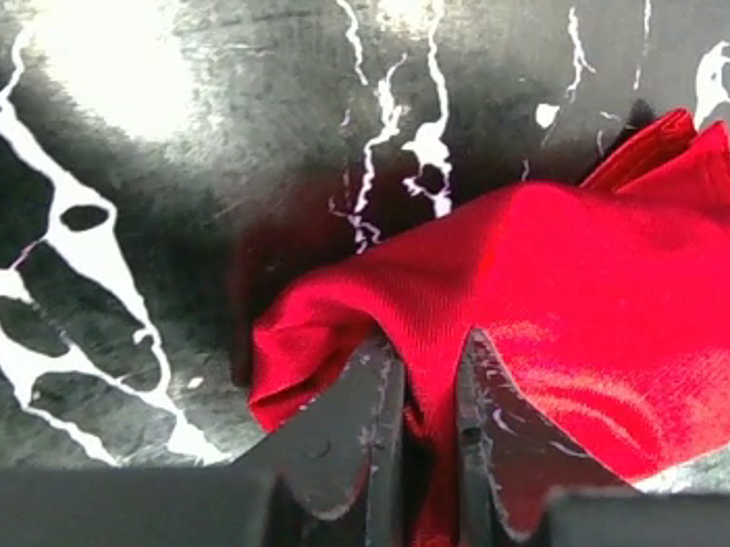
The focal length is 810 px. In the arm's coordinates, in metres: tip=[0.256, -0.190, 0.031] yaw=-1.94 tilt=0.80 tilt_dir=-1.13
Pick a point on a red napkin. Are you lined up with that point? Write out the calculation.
Red napkin: pixel (668, 313)
Where the gripper would land if lowered vertically: (373, 300)
Error right in the image ≈ 0.043 m
Error up in the image ≈ 0.002 m
Image right, in the arm's axes = (cos(yaw), sin(yaw)) = (cos(-1.94), sin(-1.94)) = (-0.361, -0.933)
Image up, in the arm's axes = (-sin(yaw), cos(yaw)) = (0.933, -0.361)
Move = error right × image right + error up × image up = 0.043 × (-0.361, -0.933) + 0.002 × (0.933, -0.361) = (-0.014, -0.041) m
Target = tip + move = (0.256, -0.190) + (-0.014, -0.041) = (0.242, -0.231) m
Distance to move = √((-0.014)² + (-0.041)²) = 0.043 m
Lined up (within 0.02 m)? 0.043 ≥ 0.02, so no
